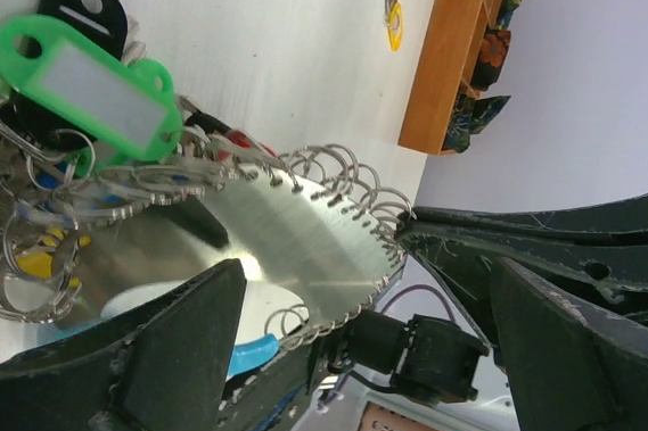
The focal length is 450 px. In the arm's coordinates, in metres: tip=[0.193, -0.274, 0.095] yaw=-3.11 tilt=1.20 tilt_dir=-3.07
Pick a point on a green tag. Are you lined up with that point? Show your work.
Green tag: at (122, 104)
Where the gripper would land if lowered straight down: (275, 239)
Offset right in the image ≈ -0.005 m
Offset up in the image ≈ 0.052 m
Image right, in the arm's axes = (cos(yaw), sin(yaw)) = (cos(-3.11), sin(-3.11)) = (-1.000, -0.032)
Image up, in the arm's axes = (-sin(yaw), cos(yaw)) = (0.032, -1.000)
Move = offset right × image right + offset up × image up = -0.005 × (-1.000, -0.032) + 0.052 × (0.032, -1.000) = (0.007, -0.052) m
New position = tip + move = (0.193, -0.274) + (0.007, -0.052) = (0.200, -0.326) m
Distance to move = √(0.007² + (-0.052)²) = 0.052 m
Lined up (within 0.02 m)? 0.052 ≥ 0.02, so no
